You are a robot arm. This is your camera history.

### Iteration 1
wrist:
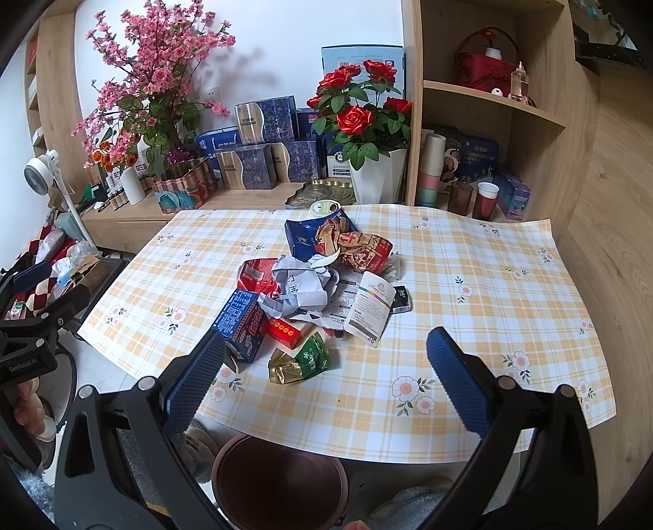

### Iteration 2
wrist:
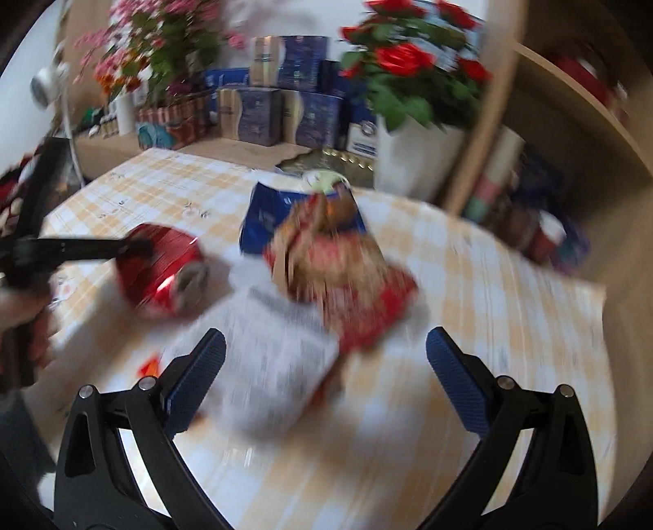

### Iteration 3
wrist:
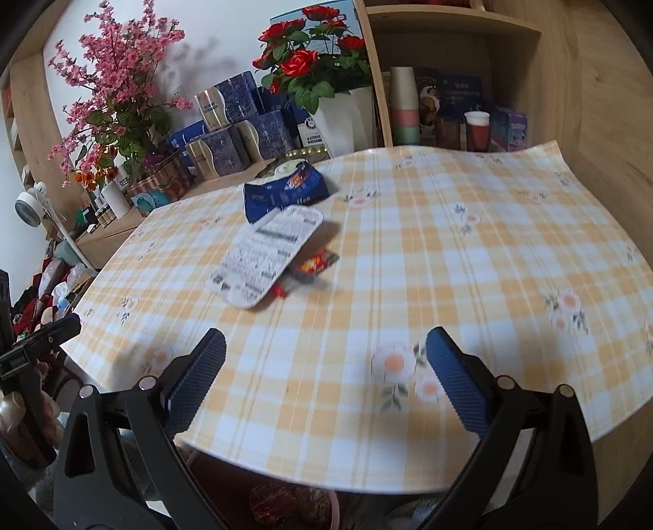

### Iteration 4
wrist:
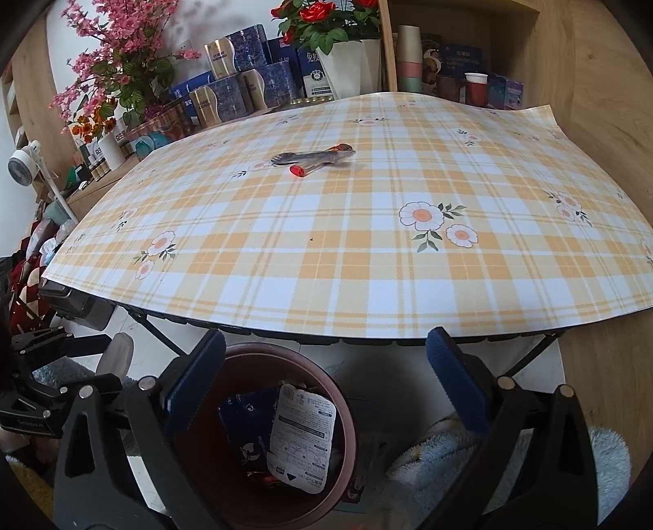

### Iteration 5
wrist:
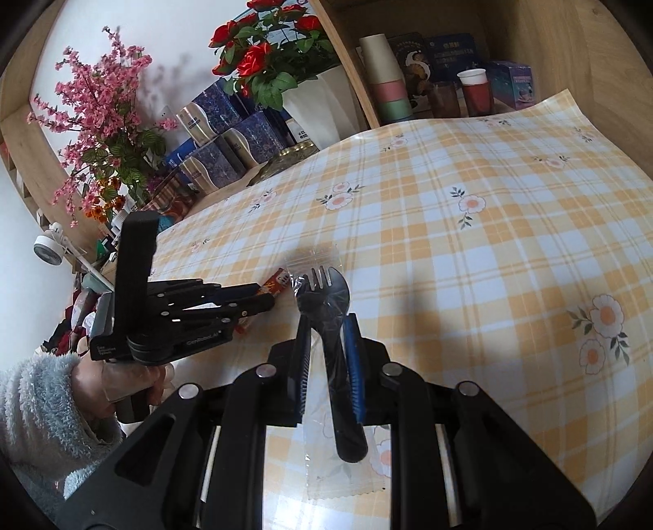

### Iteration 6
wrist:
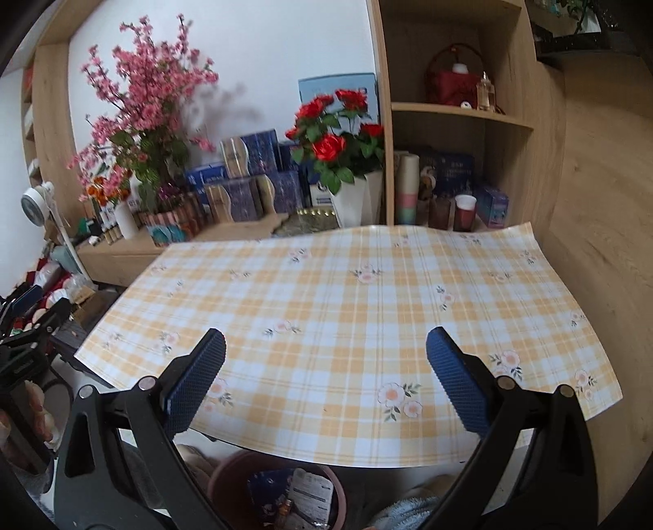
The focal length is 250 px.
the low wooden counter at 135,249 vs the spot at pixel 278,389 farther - the low wooden counter at 135,249
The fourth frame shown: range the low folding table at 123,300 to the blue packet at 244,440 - 0.283 m
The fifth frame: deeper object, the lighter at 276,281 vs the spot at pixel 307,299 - the lighter at 276,281
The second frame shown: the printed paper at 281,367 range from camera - 0.172 m
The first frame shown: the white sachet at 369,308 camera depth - 0.378 m
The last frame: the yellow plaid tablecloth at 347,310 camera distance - 0.463 m
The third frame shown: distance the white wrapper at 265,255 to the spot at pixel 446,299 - 0.218 m
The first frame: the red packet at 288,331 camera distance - 0.371 m
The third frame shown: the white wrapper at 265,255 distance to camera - 0.312 m
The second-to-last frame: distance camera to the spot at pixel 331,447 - 0.137 m
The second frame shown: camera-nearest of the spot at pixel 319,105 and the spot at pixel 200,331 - the spot at pixel 200,331
